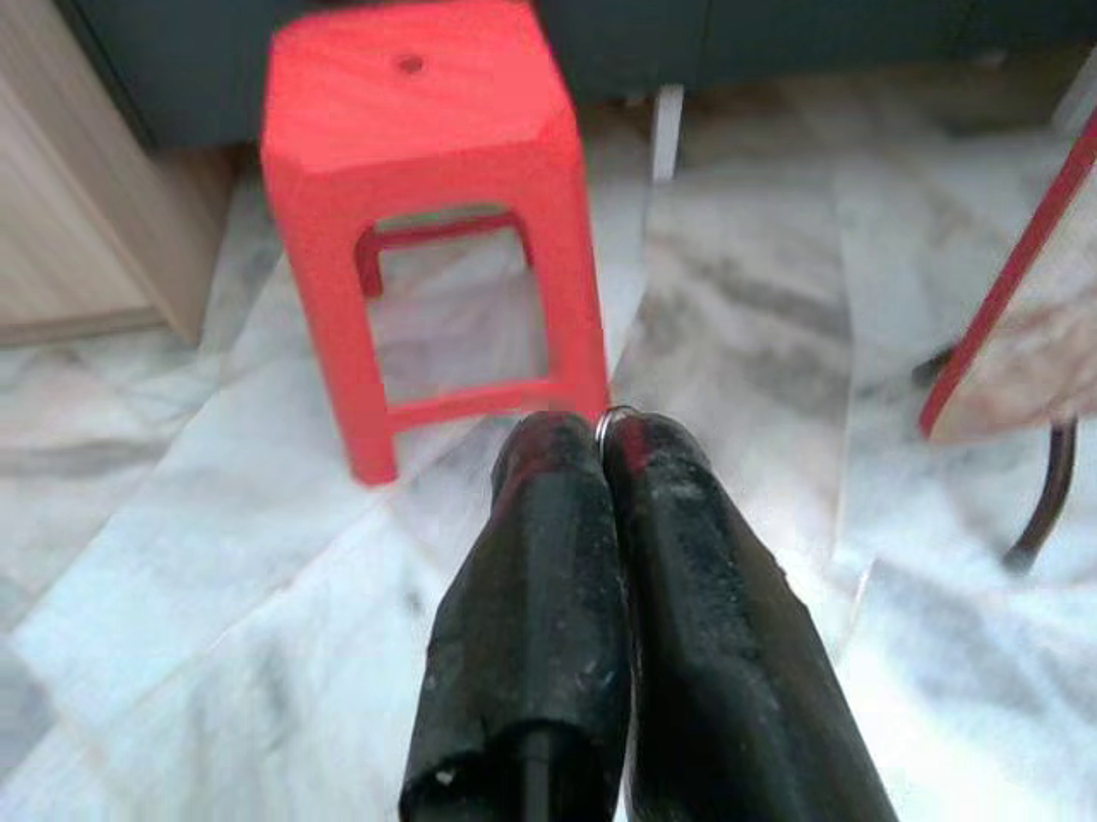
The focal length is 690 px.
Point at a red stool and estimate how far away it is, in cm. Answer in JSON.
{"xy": [417, 107], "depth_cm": 58.1}
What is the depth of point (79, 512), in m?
0.858
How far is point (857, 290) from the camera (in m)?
1.017
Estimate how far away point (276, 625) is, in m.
0.766
